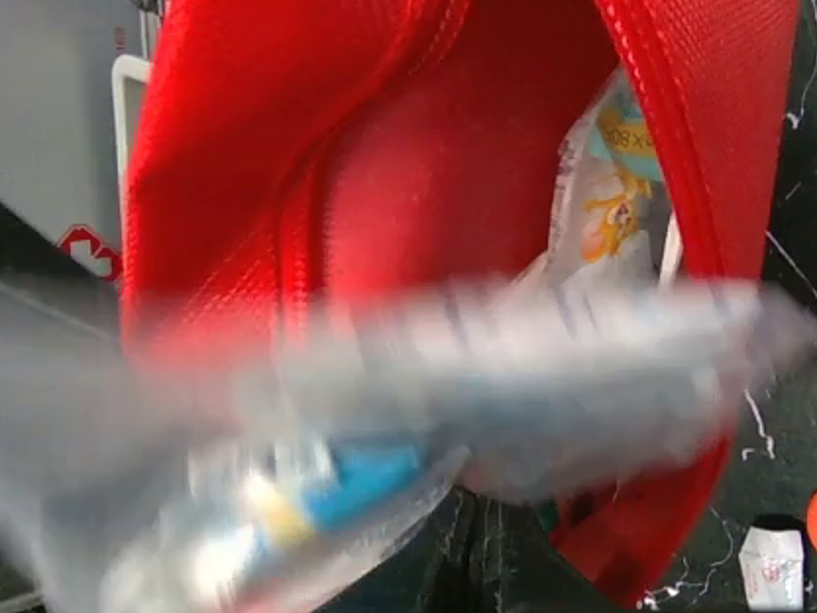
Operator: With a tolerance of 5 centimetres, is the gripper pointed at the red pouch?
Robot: no
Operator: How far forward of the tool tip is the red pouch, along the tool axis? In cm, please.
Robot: Estimated 2.3 centimetres.
